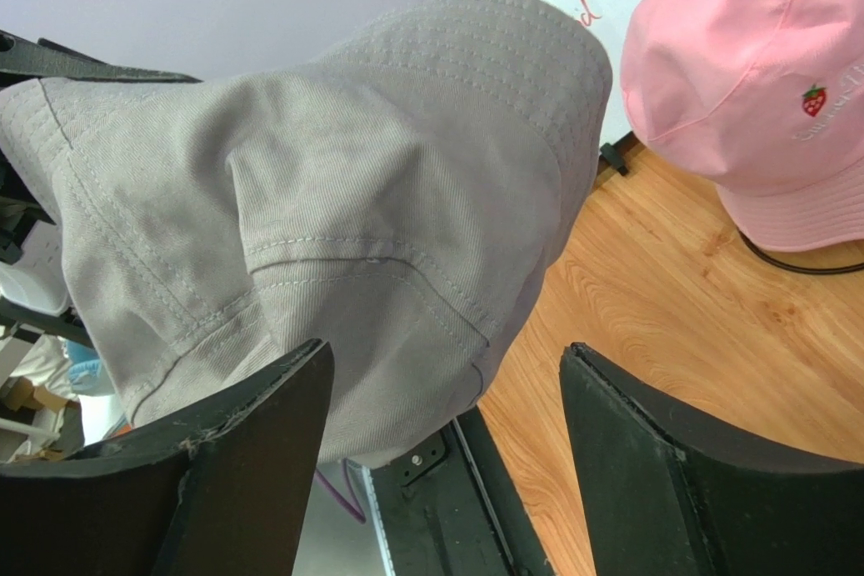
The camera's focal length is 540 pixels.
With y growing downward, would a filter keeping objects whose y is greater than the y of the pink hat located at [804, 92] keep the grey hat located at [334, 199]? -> yes
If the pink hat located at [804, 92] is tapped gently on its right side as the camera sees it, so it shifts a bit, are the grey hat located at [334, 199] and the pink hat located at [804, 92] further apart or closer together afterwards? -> closer together
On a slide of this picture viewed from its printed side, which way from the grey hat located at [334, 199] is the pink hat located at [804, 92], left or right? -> right
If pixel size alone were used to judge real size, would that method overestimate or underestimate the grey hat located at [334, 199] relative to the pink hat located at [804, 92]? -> overestimate
